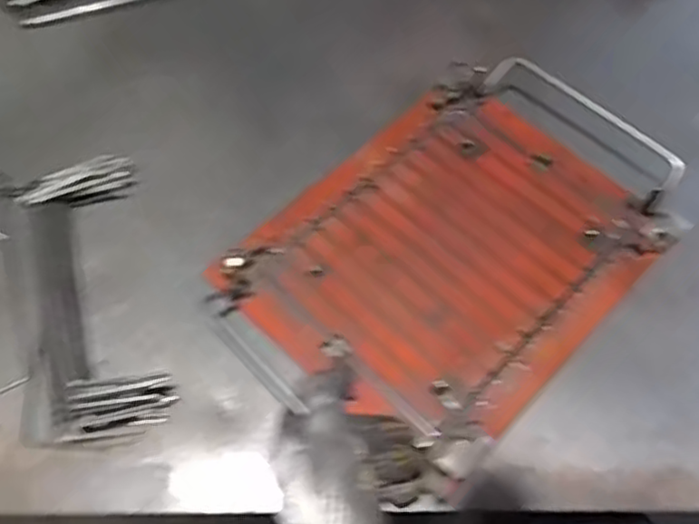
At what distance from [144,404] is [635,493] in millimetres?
346

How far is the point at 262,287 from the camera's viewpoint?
53.7 cm

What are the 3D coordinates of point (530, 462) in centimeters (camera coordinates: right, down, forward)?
(12.5, 13.8, 47.9)

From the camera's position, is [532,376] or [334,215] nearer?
[532,376]

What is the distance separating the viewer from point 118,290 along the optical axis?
54.4cm

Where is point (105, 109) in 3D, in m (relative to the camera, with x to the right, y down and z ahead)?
(-0.219, -0.137, 0.636)

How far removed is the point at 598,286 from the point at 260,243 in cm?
26.7

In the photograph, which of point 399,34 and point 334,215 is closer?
point 334,215

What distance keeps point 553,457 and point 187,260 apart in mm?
312

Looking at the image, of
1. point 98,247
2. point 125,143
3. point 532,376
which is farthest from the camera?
point 125,143

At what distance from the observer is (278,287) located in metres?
0.536

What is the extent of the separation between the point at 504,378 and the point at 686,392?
0.137 meters

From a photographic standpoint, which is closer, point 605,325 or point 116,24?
point 605,325

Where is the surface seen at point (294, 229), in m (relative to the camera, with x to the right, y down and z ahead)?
(-0.044, -0.026, 0.563)

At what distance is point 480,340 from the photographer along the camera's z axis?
1.690 feet

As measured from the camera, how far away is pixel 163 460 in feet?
1.590

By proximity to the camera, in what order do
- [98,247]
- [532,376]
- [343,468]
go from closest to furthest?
[343,468], [532,376], [98,247]

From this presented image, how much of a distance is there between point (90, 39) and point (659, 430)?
585mm

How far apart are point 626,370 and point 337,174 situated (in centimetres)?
27.5

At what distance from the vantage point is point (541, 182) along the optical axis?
0.591m

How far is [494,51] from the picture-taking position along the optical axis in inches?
26.39

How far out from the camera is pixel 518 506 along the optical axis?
0.471m

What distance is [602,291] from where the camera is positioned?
54.1 centimetres
